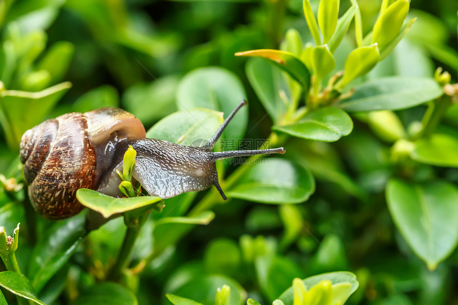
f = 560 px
(1) What's the spatial distance between the spiral brown shell at x=72, y=156 and the yellow-green new leaf at x=284, y=64 in meters? A rough figure will do.
Solution: approx 0.04 m
(2) Could you estimate how far the spiral brown shell at x=72, y=156 is from the camera in meters? A rough figure will do.
Solution: Depth: 0.08 m.
(3) What's the z-distance of the yellow-green new leaf at x=284, y=64 from the camera in meters? A rough figure will do.
Solution: It's roughly 0.09 m from the lens.
(4) What's the spatial distance between the green leaf at x=392, y=93 and the plant stem at x=127, y=248 in meters? A rough figure will do.
Solution: roughly 0.05 m
(5) how long the spiral brown shell at x=72, y=156 in real life
Report lengths in meters. A rough figure will do.
Solution: Approximately 0.02 m.
